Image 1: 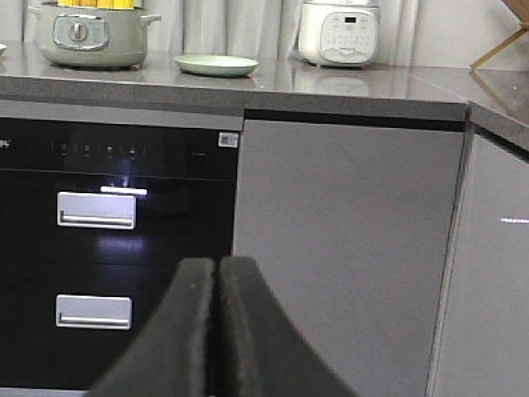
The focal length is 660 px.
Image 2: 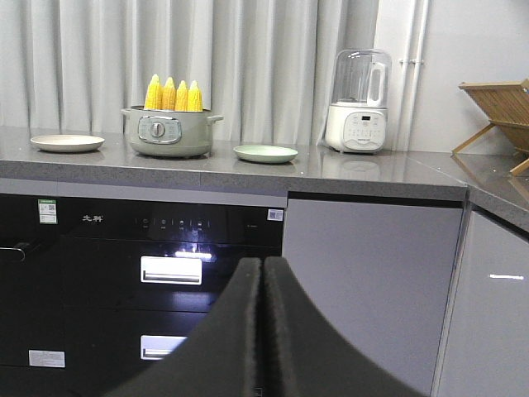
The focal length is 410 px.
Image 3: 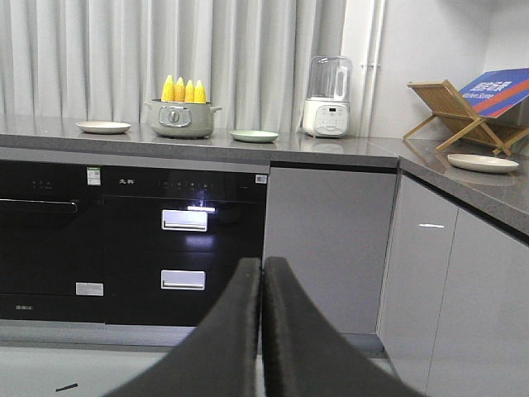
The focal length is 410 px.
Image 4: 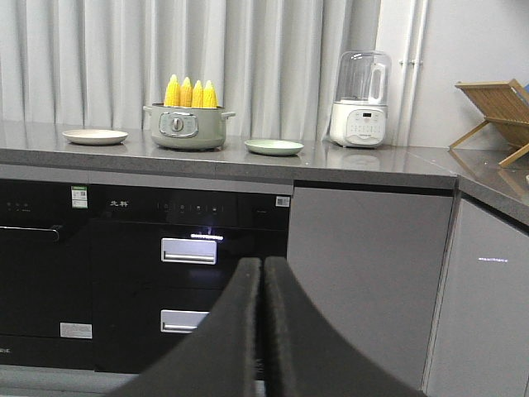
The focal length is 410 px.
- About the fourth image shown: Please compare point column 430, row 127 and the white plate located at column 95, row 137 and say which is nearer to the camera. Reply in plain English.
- From the camera's viewpoint, the closer of point column 430, row 127 and the white plate located at column 95, row 137 is the white plate located at column 95, row 137.
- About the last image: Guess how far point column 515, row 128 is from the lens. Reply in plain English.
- Point column 515, row 128 has a depth from the camera of 152 centimeters.
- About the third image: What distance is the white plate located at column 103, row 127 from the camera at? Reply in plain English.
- The white plate located at column 103, row 127 is at a depth of 152 centimeters.
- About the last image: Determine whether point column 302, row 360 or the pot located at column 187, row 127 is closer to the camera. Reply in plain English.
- Looking at point column 302, row 360 and the pot located at column 187, row 127, what sits nearer the lens is point column 302, row 360.
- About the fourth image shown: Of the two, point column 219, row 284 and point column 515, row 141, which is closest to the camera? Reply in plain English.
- In the depth comparison of point column 219, row 284 and point column 515, row 141, the closer one is point column 219, row 284.
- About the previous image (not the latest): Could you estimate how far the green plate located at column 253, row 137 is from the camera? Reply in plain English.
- The green plate located at column 253, row 137 appears at a camera distance of 157 centimeters.
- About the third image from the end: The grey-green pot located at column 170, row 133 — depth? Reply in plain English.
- From where the picture was taken, the grey-green pot located at column 170, row 133 is about 112 centimeters away.
